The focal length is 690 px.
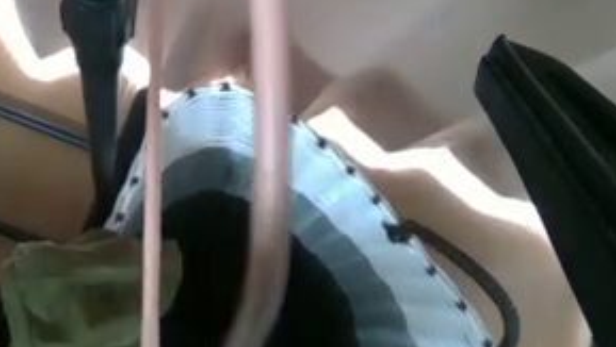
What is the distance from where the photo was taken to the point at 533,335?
1142 millimetres

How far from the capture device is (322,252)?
0.873m

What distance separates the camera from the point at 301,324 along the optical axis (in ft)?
3.037

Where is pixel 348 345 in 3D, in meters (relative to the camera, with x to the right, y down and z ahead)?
(0.045, 0.213, 0.919)

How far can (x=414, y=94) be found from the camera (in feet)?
2.988

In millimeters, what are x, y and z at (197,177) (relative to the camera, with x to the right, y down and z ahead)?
(-127, 6, 792)

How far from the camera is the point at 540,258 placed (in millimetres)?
1156

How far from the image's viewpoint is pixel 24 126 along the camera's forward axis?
3.110ft

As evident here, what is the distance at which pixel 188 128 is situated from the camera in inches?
27.11

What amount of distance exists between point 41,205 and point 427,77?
54.5cm

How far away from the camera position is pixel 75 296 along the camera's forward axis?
20.23 inches

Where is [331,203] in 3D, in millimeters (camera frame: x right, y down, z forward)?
(21, 29, 729)

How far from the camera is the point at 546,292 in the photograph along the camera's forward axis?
115.0 cm
